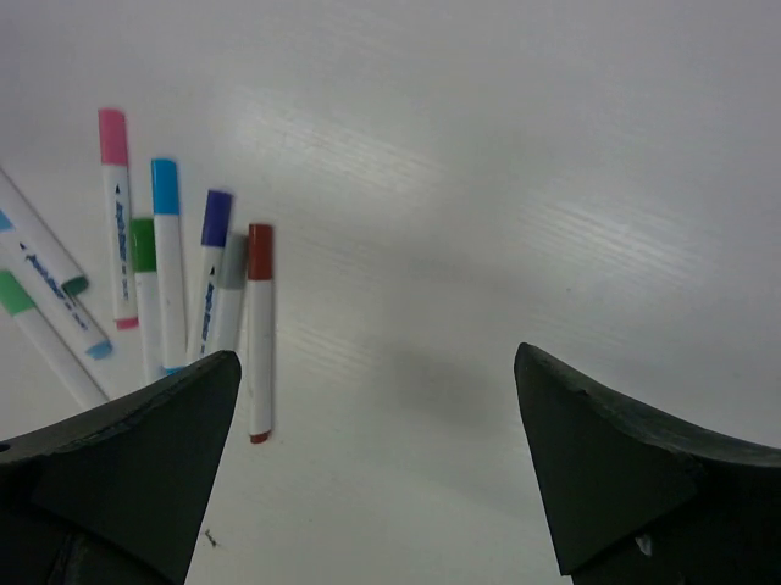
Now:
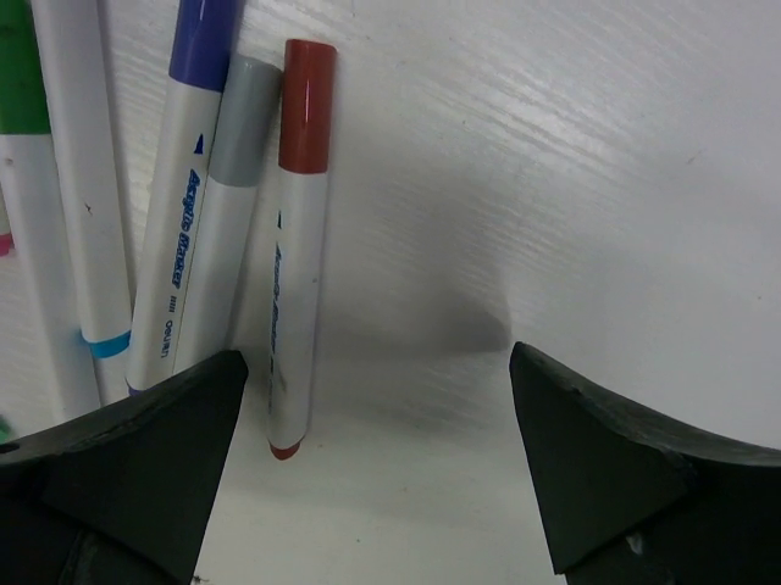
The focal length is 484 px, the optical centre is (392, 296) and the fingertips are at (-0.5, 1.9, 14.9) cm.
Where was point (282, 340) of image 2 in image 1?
[249, 367]
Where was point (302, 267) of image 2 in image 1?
[257, 327]
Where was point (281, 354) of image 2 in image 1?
[249, 374]
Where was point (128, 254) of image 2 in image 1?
[184, 324]
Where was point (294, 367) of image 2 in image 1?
[258, 383]
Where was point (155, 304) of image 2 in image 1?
[194, 348]
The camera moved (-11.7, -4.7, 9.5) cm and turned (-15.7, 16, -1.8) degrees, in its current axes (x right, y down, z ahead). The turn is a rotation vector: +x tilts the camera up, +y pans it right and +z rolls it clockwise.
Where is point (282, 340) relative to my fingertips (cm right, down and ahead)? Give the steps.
Match in image 1: (249, 367)
Lens distortion: small
Without the rotation = (249, 367) rotated by (15.7, -16, 1.8) degrees = (83, 226)
Parallax in x = 83 - 282 = -199 px
Pixels from centre = 83 - 392 = -309 px
Depth = (focal length * move right - pixels from centre * move ahead) / parallax = (484 * (-11.7) - (-309) * 9.5) / (-199) = (-5662.8 - (-2935.5)) / (-199) = -2727.3 / (-199) = 13.7 cm
Right of the camera = (x - centre x) * depth / focal length = (282 - 392) * 13.7 / 484 = -3.1 cm
Down from the camera = (y - centre y) * depth / focal length = (340 - 296) * 13.7 / 484 = 1.2 cm
From the fingertips = (right, down, depth) - fingertips = (-3.1, 1.2, 13.7) - (-0.5, 1.9, 14.9) = (-2.6, -0.7, -1.2) cm
Is that point where the fingertips would close? maybe
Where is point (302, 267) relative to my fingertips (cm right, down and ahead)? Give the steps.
Match in image 1: (257, 327)
Lens distortion: small
Without the rotation = (257, 327) rotated by (15.7, -16, 1.8) degrees = (89, 180)
Parallax in x = 89 - 302 = -213 px
Pixels from centre = 89 - 392 = -303 px
Depth = (focal length * move right - pixels from centre * move ahead) / parallax = (484 * (-11.7) - (-303) * 9.5) / (-213) = (-5662.8 - (-2878.5)) / (-213) = -2784.3 / (-213) = 13.1 cm
Right of the camera = (x - centre x) * depth / focal length = (302 - 392) * 13.1 / 484 = -2.4 cm
Down from the camera = (y - centre y) * depth / focal length = (267 - 296) * 13.1 / 484 = -0.8 cm
From the fingertips = (right, down, depth) - fingertips = (-2.4, -0.8, 13.1) - (-0.5, 1.9, 14.9) = (-1.9, -2.7, -1.8) cm
Is that point where the fingertips would close? no
